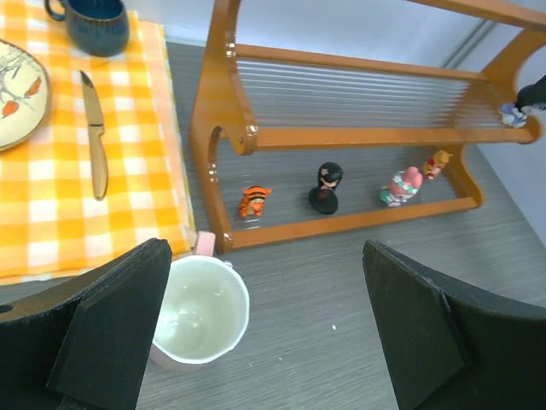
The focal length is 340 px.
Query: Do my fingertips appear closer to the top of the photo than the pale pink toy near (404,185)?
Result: no
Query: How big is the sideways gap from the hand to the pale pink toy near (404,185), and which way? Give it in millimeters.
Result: 193 to the right
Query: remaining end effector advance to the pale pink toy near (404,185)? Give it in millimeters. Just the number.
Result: 246
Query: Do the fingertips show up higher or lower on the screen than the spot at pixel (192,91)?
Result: lower
